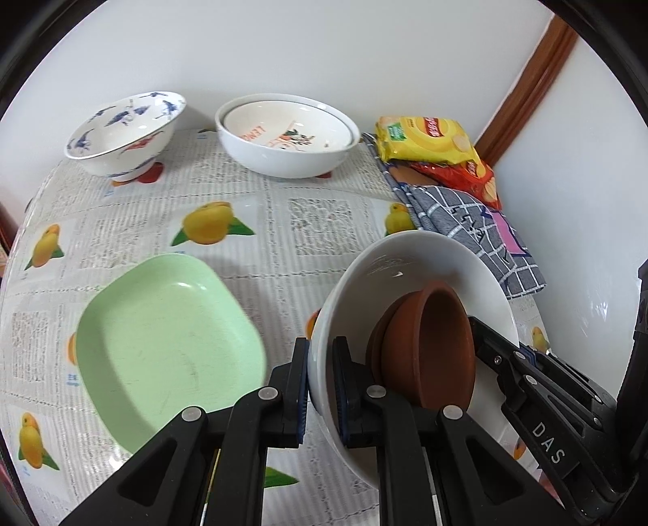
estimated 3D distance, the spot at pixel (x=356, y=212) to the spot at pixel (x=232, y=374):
0.237 m.
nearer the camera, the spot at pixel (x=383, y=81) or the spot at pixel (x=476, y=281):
The spot at pixel (x=476, y=281).
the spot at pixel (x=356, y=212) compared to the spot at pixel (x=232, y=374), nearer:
The spot at pixel (x=232, y=374).
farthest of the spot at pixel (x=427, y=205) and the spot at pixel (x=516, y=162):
The spot at pixel (x=516, y=162).
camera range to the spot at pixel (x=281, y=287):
0.235 m.
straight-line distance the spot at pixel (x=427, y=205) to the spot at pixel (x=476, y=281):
0.206 m.
